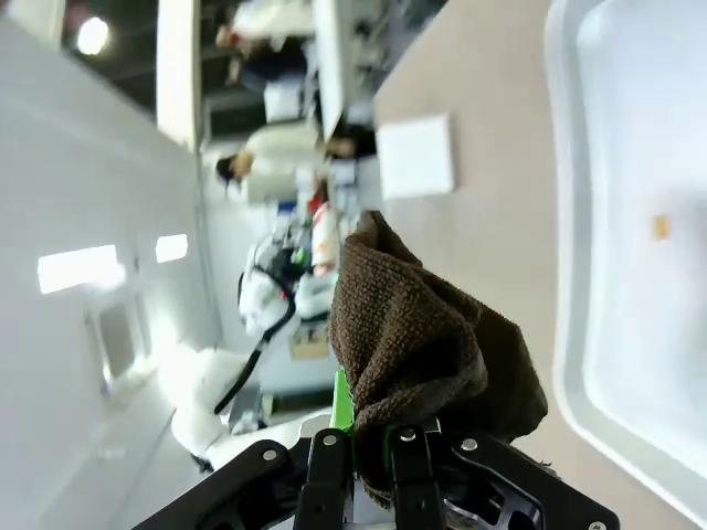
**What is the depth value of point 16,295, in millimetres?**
1640

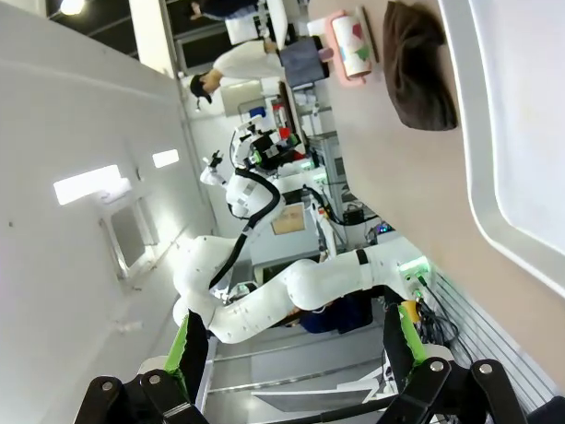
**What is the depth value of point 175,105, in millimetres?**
5234

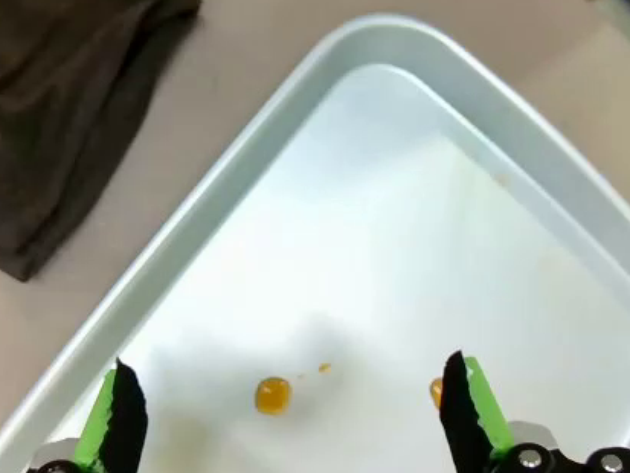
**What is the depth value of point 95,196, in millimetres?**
235

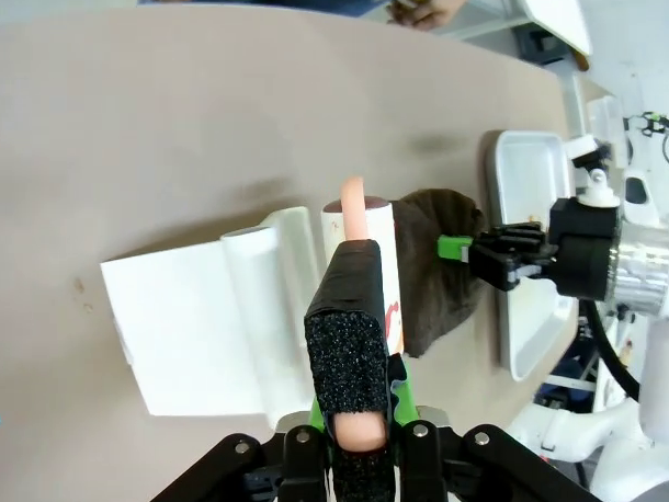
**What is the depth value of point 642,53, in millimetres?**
2464

